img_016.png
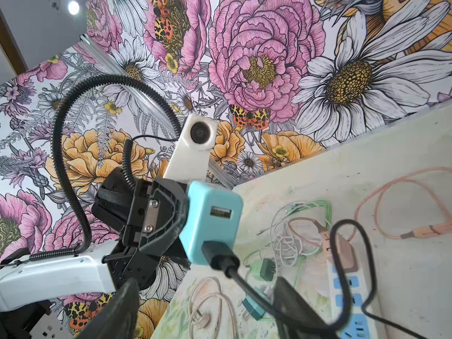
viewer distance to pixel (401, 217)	34.0 centimetres
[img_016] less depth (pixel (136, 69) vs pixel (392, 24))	pixel (392, 24)
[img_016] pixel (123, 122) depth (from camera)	81.7 centimetres
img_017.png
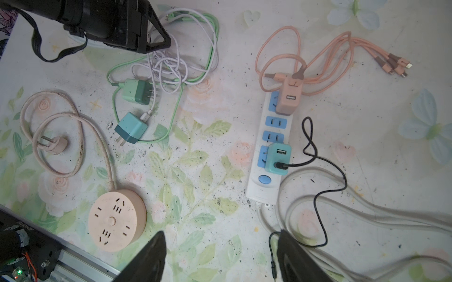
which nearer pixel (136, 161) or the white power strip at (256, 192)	the white power strip at (256, 192)
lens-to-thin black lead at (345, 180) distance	26.1 centimetres
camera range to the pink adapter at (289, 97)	22.1 centimetres
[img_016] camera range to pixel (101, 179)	71.0 centimetres
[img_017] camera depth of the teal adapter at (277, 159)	21.5 centimetres
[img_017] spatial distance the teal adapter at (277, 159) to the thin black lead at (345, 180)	14.2 centimetres
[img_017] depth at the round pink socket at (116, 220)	28.9 centimetres
